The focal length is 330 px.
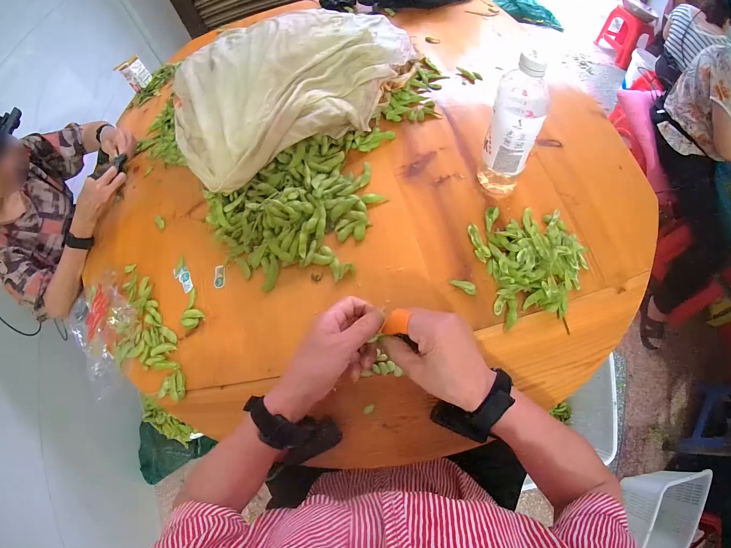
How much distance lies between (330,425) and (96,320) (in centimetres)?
37.7

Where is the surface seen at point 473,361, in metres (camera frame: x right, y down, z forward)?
(0.104, 0.083, 0.297)

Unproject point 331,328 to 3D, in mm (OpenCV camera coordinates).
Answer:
(-34, 54, 323)

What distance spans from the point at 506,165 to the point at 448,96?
0.230m

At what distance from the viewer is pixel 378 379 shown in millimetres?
370

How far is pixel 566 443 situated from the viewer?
25.2 centimetres

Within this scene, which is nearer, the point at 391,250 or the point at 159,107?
the point at 391,250

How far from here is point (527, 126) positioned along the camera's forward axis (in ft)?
1.006

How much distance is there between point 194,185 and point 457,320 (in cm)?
46.4

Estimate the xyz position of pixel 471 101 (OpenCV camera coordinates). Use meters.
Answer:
(0.188, -0.303, 0.503)

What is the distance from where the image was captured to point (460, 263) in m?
0.411

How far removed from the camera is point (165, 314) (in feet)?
1.391

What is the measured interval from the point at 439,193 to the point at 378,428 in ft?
1.045

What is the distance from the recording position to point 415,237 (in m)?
0.429

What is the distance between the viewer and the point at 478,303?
38.7 centimetres

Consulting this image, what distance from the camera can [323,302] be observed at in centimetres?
41.1

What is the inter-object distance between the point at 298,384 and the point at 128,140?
0.589 metres

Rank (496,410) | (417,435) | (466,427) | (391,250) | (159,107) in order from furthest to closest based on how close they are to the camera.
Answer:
(159,107) → (391,250) → (417,435) → (466,427) → (496,410)

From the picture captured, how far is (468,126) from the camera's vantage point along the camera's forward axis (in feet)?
1.588

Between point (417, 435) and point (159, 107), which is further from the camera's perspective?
point (159, 107)

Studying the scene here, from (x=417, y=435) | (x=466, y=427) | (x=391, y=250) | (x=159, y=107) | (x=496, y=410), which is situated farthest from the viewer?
(x=159, y=107)

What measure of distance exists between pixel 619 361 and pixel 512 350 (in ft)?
3.568

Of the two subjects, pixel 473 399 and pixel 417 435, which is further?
pixel 417 435
